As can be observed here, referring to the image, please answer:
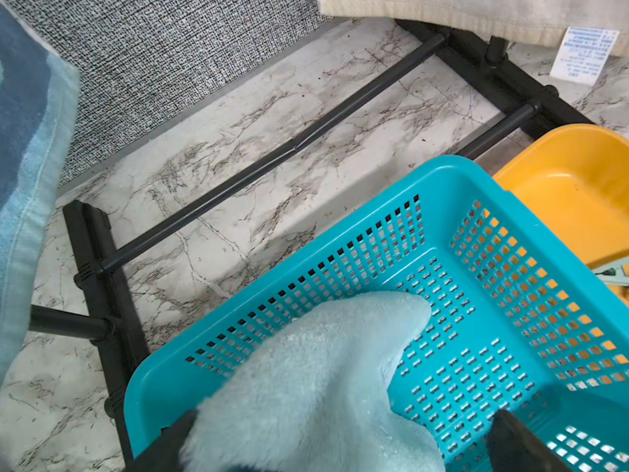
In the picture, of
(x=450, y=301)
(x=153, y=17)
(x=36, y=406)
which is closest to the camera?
(x=450, y=301)

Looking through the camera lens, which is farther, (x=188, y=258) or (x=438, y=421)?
(x=188, y=258)

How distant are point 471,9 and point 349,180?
0.198m

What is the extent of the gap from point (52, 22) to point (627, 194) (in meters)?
0.676

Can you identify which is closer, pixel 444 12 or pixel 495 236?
pixel 495 236

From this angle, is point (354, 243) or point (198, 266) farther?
point (198, 266)

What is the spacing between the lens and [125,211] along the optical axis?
460mm

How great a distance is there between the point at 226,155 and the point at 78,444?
35.2cm

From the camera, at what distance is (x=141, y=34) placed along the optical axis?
18.08 inches

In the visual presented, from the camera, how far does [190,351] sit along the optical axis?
0.272 m

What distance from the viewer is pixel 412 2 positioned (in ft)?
0.979

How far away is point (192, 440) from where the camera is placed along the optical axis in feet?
0.288

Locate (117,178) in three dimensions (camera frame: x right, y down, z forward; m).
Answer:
(-0.279, -0.077, 0.486)

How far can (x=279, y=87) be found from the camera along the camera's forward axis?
487 millimetres

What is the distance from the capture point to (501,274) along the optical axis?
0.914 ft

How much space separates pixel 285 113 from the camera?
0.465 metres

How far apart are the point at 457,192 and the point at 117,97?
0.499m

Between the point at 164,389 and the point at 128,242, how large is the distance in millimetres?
211

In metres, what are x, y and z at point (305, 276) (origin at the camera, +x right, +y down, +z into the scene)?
(-0.006, 0.033, 0.277)

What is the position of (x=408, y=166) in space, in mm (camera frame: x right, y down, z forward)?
(118, -80, 391)

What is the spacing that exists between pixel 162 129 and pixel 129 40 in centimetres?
11.0

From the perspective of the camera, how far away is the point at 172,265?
0.413 m

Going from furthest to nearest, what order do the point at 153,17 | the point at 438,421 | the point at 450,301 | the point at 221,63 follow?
1. the point at 221,63
2. the point at 153,17
3. the point at 450,301
4. the point at 438,421
